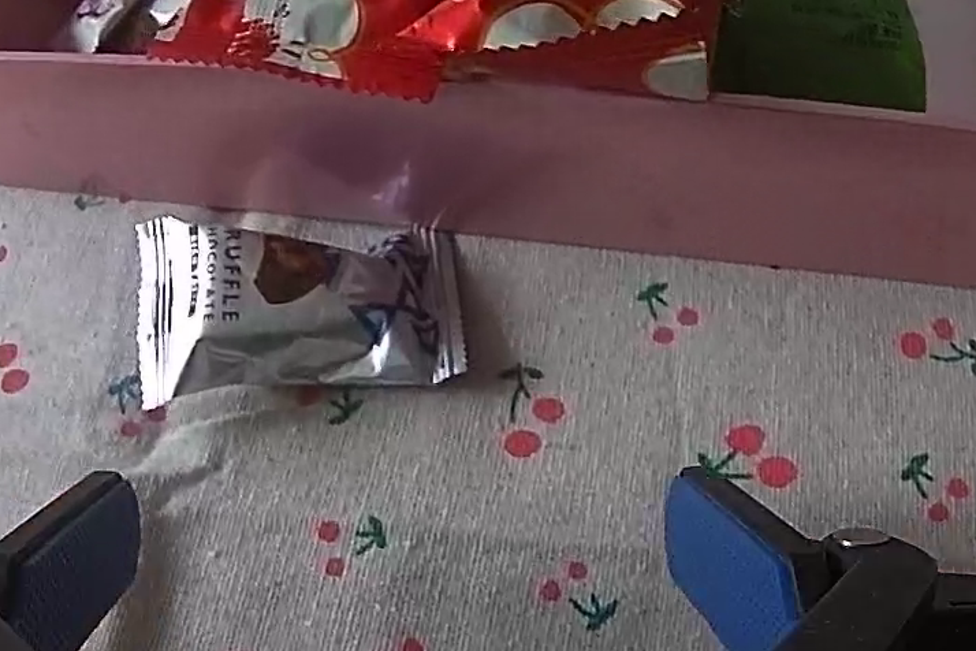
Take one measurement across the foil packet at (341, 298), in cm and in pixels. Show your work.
Physical size ≈ 6.0 cm
Endpoints: (138, 314), (457, 289)
Size in the image = √((457 - 138)² + (314 - 289)²) = 320 px
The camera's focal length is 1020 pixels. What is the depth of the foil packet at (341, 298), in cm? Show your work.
Distance = focal length × physical size / size in the image = 1020 × 6.0 / 320 = 19.1 cm
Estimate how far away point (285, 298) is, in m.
0.182
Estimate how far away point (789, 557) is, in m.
0.092
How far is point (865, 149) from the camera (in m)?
0.155
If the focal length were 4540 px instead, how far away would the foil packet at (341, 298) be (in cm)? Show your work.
Distance = focal length × physical size / size in the image = 4540 × 6.0 / 320 = 85.1 cm
